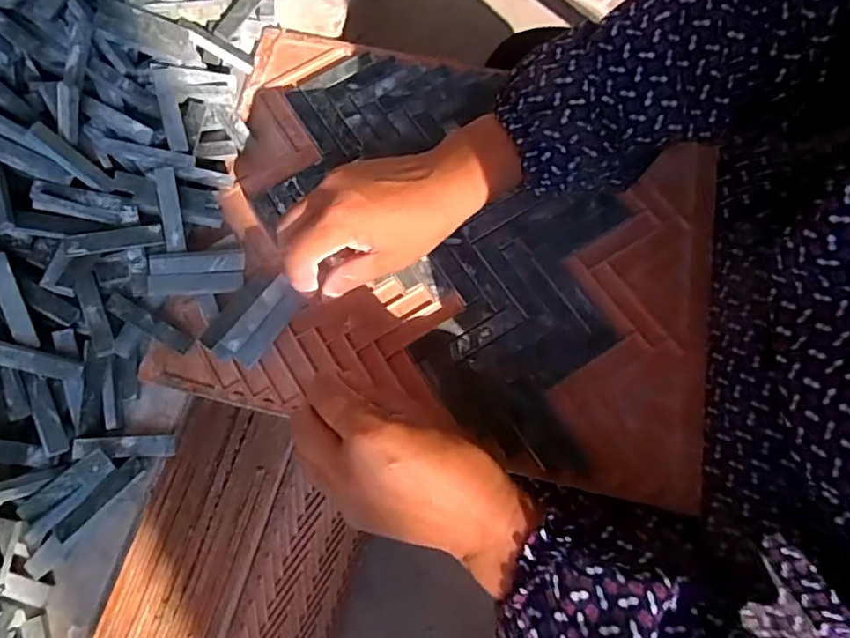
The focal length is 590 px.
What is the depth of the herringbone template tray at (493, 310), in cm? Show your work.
Opposite edges: (148, 355), (702, 486)
Actual size ≈ 39.8 cm
Apparent size = √((702 - 148)² + (486 - 355)²) = 569 px
Distance from the camera = focal length · actual size / apparent size = 590 · 39.8 / 569 = 41.3 cm
